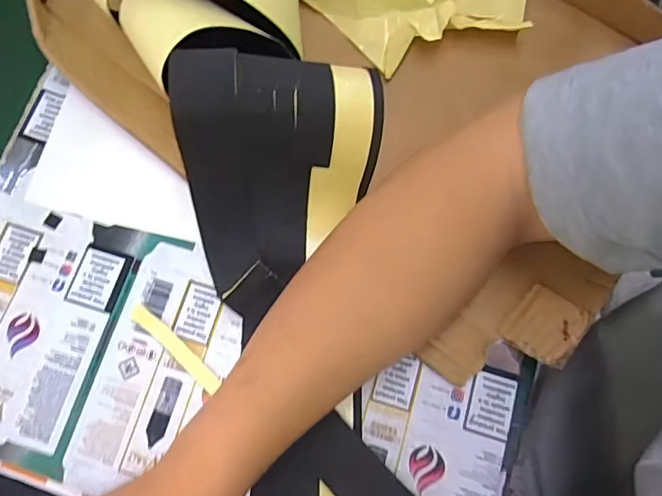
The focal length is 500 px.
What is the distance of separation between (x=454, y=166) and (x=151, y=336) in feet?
0.694

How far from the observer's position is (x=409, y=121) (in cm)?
36.6

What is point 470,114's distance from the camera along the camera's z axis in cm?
37.0

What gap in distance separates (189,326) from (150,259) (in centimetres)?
5.3

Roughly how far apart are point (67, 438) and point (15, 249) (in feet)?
0.426

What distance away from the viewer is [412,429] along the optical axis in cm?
30.8

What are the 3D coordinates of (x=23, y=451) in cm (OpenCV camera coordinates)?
(-18.8, 12.5, 29.0)

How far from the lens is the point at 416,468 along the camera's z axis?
0.302 meters

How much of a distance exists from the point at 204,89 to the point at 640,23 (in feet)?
0.998

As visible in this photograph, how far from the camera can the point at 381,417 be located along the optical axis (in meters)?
0.309

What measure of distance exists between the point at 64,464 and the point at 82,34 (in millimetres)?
300

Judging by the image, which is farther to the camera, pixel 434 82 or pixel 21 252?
pixel 434 82

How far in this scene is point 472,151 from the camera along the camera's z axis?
269mm

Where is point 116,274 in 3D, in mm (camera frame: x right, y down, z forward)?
(-144, 18, 323)

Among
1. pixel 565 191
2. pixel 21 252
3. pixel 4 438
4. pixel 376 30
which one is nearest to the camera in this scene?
pixel 565 191

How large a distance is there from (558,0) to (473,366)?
10.86 inches

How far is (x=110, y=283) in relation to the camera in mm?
320

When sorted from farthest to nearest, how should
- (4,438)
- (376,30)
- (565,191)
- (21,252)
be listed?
(376,30) > (21,252) > (4,438) > (565,191)

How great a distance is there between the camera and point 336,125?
0.919ft

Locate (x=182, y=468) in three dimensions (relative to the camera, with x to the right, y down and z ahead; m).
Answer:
(-0.076, 0.112, 0.246)

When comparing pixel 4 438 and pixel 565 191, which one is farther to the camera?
pixel 4 438

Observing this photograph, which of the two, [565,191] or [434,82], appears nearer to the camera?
[565,191]

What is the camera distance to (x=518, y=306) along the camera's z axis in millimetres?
323
